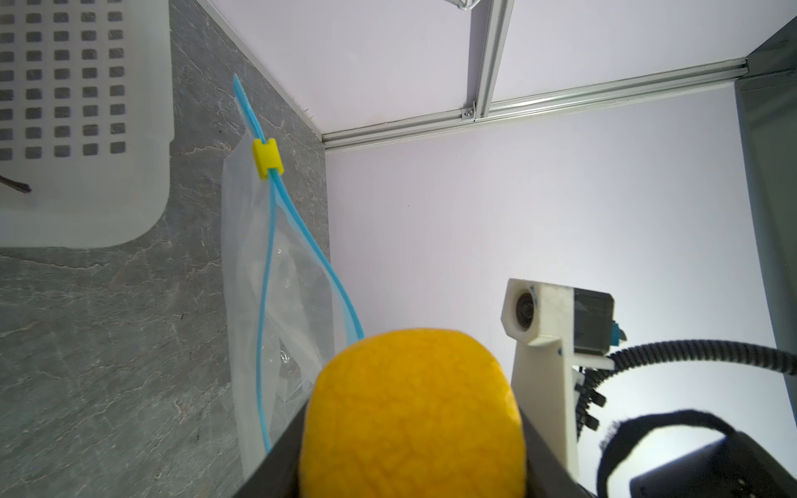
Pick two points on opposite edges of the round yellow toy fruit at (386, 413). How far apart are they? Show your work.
Real size ≈ 5.1 cm
Edges: (306, 413), (519, 413)
Size in the image = 519 - 306 = 213 px
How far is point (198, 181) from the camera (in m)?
0.311
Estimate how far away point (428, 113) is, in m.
0.686
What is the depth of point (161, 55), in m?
0.168
